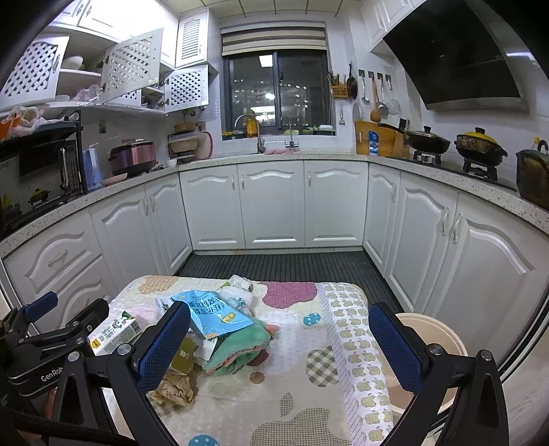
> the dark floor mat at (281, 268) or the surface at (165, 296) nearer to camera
surface at (165, 296)
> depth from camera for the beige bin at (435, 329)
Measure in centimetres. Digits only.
37.0
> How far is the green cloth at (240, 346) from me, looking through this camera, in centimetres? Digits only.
25.5
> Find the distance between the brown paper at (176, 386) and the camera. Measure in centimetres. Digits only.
21.1
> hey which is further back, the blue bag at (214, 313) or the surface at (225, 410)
blue bag at (214, 313)
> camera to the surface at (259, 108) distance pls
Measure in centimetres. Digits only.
181.2
